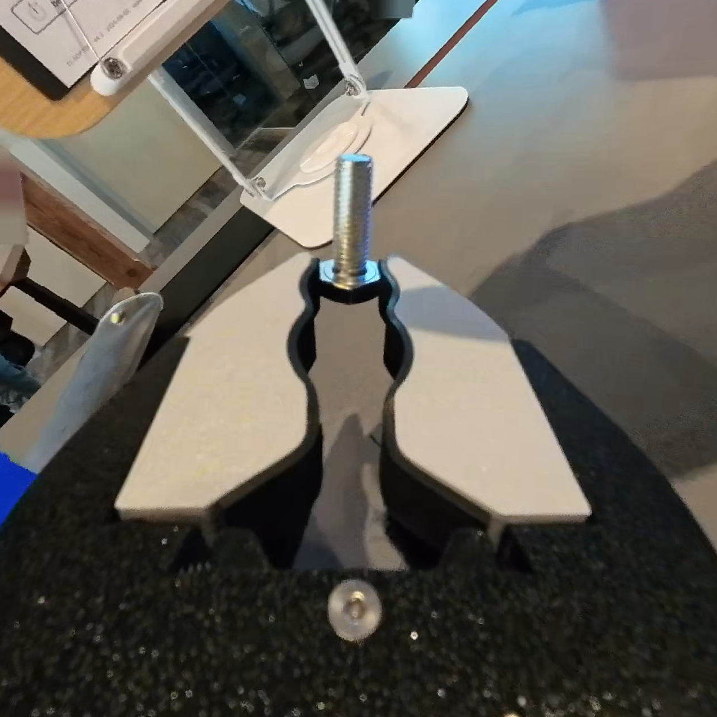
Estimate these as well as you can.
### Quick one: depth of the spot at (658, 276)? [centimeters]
16.3 centimeters

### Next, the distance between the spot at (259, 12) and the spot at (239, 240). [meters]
3.461 meters

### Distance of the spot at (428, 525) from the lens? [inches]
3.0 inches

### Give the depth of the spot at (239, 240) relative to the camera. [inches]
15.7 inches

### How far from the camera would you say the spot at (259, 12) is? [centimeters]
286.7 centimeters

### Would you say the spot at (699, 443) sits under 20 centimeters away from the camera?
Yes

